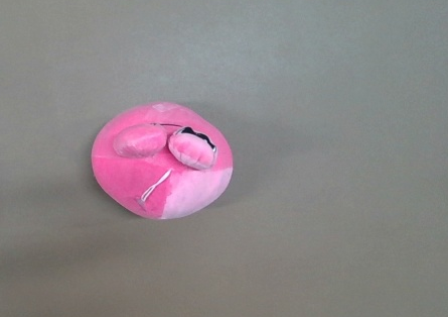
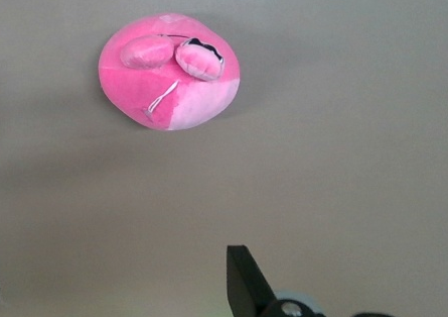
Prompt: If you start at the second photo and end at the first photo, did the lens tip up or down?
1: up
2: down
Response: 1

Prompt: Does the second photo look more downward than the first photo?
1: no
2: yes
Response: 2

